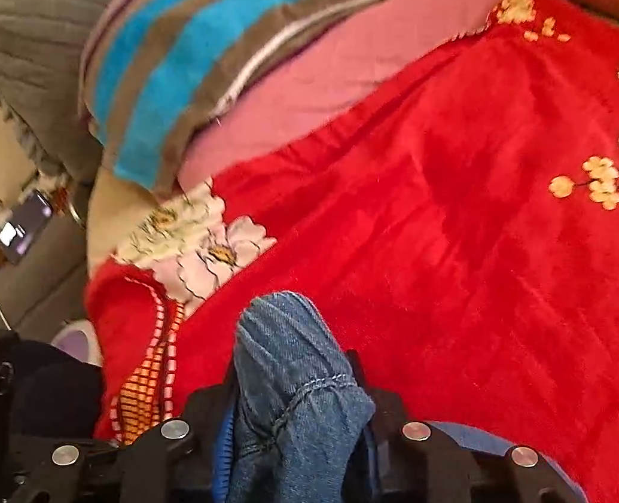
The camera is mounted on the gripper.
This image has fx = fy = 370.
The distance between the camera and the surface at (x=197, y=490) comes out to 5.8 centimeters.
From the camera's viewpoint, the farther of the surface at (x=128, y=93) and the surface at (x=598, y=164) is the surface at (x=128, y=93).
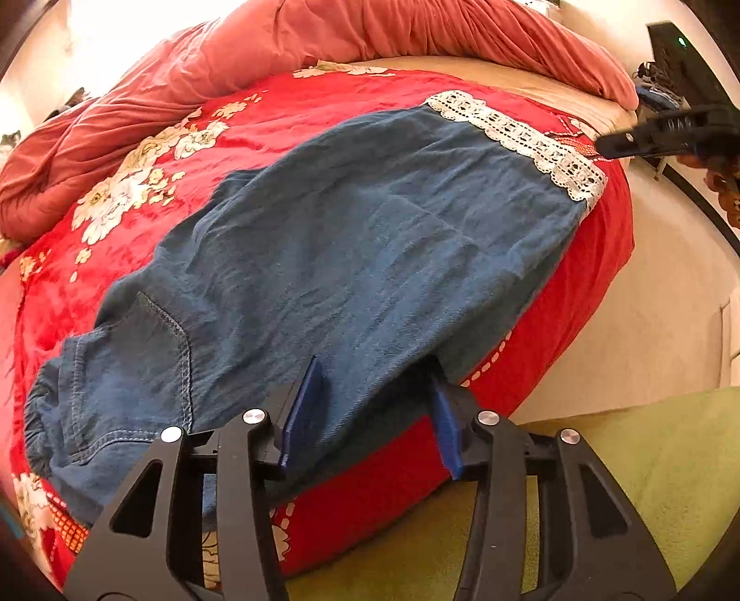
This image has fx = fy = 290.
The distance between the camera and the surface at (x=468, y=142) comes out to 20.9 centimeters.
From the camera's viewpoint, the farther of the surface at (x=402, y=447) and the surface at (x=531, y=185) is the surface at (x=531, y=185).
